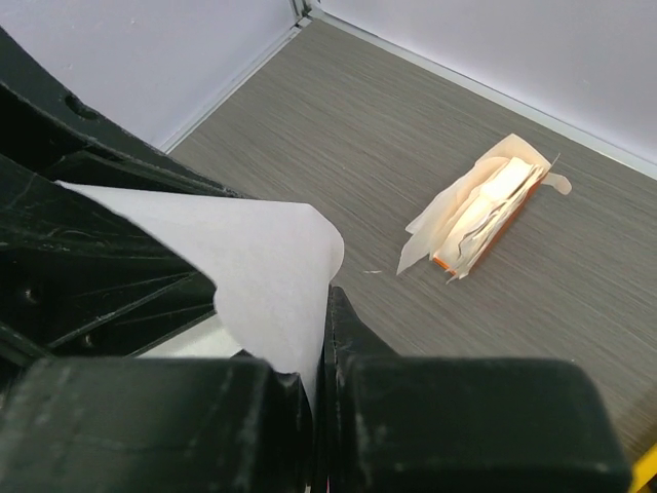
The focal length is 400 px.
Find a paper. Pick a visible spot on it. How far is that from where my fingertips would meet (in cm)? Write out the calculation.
Where the fingertips would meet: pixel (322, 294), depth ≈ 14.9 cm
Paper: pixel (455, 230), depth ≈ 47.3 cm
Forward = object depth - fingertip depth = 47.3 - 14.9 = 32.4 cm
Right of the fingertips ≈ 15.0 cm
Down from the fingertips ≈ -3.6 cm
Distance = √(forward² + right² + down²) = √(32.4² + 15.0² + (-3.6)²) = 35.9 cm
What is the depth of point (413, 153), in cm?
60.8
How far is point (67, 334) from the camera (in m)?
0.12
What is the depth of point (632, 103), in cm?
49.8
